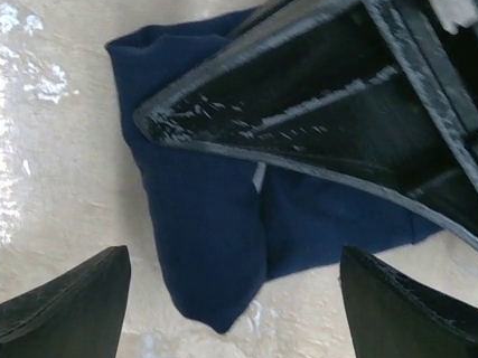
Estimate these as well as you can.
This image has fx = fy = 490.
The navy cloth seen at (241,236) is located 1.5 cm from the end effector's fingertips.
